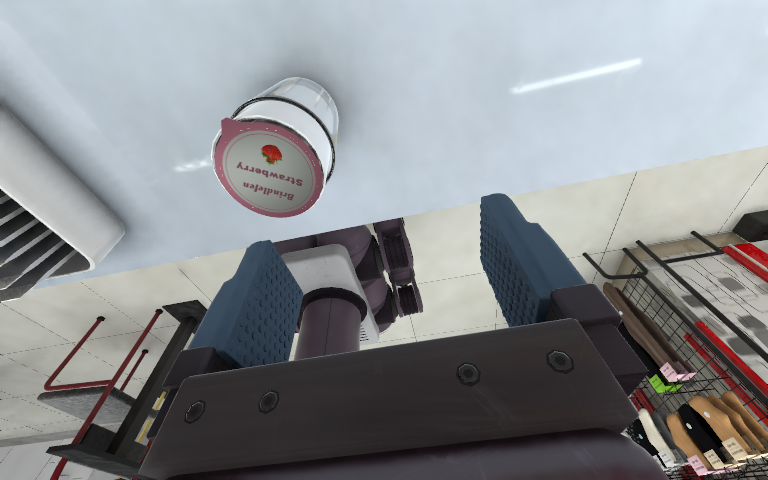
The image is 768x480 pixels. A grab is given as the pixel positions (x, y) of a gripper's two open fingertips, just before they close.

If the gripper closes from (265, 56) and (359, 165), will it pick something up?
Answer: No

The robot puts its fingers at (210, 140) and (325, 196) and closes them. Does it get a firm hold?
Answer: Yes

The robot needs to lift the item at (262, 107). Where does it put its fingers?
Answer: [[218, 113], [333, 184]]

